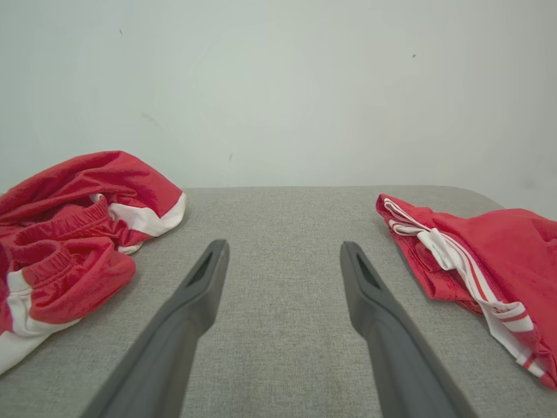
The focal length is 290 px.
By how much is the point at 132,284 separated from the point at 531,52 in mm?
761

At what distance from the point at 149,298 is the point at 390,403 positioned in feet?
0.71

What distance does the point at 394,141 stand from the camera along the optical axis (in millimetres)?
602

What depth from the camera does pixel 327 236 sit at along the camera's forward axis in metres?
0.30

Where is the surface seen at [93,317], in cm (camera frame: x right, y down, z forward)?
(-14.1, 8.3, 21.9)

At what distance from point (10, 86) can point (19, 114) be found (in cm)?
5.6

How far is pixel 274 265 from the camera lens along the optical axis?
26.4 cm

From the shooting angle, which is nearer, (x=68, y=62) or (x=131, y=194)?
(x=131, y=194)

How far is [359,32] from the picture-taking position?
516 millimetres

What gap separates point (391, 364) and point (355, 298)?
22 mm

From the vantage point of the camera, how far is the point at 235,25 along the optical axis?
0.52 m

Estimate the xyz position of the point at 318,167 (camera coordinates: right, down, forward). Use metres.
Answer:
(0.089, -0.091, 0.632)

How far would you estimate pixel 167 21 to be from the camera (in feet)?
1.70

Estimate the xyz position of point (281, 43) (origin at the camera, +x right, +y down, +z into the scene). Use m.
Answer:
(0.006, -0.308, 0.528)

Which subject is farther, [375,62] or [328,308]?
[375,62]

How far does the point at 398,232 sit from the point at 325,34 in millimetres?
420

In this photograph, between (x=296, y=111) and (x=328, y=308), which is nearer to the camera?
(x=328, y=308)

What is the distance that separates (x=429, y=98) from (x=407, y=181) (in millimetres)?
177

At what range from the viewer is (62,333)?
0.688ft

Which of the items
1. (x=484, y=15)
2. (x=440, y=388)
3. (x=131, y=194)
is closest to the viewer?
(x=440, y=388)

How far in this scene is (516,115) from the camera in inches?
22.37

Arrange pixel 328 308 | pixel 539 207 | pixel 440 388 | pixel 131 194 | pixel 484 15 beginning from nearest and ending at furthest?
pixel 440 388
pixel 328 308
pixel 131 194
pixel 484 15
pixel 539 207

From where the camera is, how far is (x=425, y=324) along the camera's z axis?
20.8 centimetres
